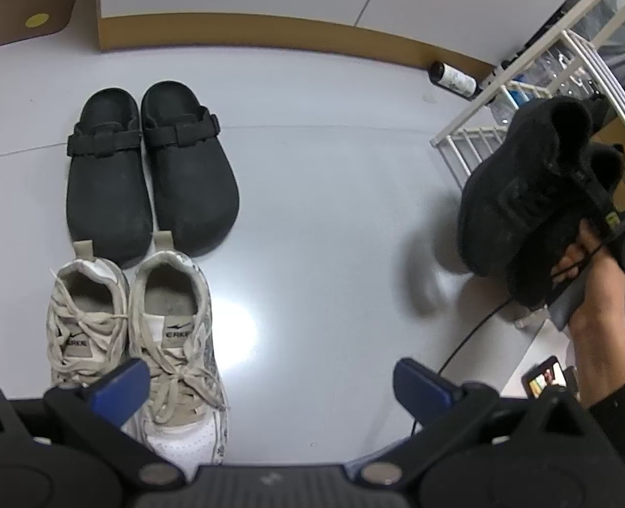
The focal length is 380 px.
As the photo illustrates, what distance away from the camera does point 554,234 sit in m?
0.413

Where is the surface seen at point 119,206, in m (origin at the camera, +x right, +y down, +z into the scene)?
(-0.232, -0.060, 0.414)

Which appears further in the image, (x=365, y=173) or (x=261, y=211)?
(x=365, y=173)

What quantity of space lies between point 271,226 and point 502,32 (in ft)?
2.451

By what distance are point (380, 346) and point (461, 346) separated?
16.6 centimetres

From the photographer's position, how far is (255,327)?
494 millimetres

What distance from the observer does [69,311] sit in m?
0.312

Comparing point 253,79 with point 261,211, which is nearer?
point 261,211

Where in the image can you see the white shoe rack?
(581, 65)

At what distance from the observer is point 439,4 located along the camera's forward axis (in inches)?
24.82

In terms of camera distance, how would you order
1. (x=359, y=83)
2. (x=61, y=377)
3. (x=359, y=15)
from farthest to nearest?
(x=359, y=83) → (x=359, y=15) → (x=61, y=377)

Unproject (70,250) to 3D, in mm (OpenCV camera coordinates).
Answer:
(-324, -8, 436)

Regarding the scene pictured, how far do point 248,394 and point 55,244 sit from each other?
335 millimetres

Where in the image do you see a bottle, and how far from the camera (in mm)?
[453,78], 816 mm

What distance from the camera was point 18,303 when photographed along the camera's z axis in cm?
38.5

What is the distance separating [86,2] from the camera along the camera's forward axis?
0.592 meters

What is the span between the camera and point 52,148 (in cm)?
47.1

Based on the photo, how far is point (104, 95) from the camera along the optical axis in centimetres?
48.3

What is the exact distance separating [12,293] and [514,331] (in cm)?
85.4
